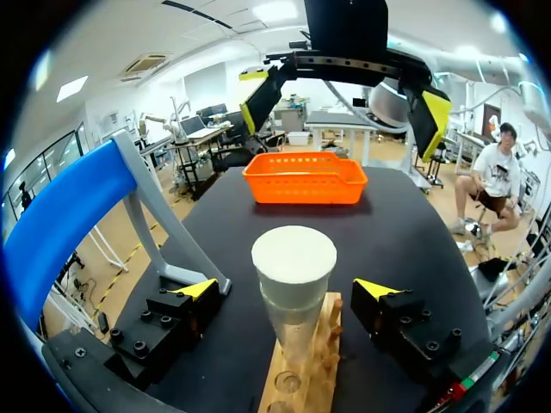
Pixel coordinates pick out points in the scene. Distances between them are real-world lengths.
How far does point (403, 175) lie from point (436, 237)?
327mm

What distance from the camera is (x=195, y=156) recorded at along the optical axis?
2404 millimetres

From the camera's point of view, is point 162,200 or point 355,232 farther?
point 355,232

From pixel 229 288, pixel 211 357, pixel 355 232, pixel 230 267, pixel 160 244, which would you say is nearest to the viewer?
pixel 211 357

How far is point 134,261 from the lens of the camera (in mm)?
1318

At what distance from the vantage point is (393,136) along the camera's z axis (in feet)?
12.448

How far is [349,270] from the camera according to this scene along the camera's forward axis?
0.935 ft

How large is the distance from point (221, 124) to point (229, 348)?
2399mm

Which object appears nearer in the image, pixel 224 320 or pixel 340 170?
pixel 224 320

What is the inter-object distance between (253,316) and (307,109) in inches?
201.92

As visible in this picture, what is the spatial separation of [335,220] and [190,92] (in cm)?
650.5

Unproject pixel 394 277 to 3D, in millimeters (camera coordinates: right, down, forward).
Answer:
(187, 106, 257)

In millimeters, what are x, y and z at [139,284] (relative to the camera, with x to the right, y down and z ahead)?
(-308, 146, 275)

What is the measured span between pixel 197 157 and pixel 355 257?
8.891 ft

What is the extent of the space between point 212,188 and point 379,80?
1.839ft

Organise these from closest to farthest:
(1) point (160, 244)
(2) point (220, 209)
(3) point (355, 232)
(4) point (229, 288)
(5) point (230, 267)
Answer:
(4) point (229, 288), (5) point (230, 267), (3) point (355, 232), (2) point (220, 209), (1) point (160, 244)

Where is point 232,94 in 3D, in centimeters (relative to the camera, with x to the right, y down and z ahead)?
(-154.4, -358.2, 437.9)

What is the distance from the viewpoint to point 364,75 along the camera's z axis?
10.9 centimetres

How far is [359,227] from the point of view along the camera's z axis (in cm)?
36.6

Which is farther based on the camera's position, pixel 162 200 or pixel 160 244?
pixel 160 244

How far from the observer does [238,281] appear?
28.7 cm

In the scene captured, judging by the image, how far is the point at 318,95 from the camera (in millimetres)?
4042

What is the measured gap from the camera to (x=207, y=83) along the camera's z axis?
4196 millimetres
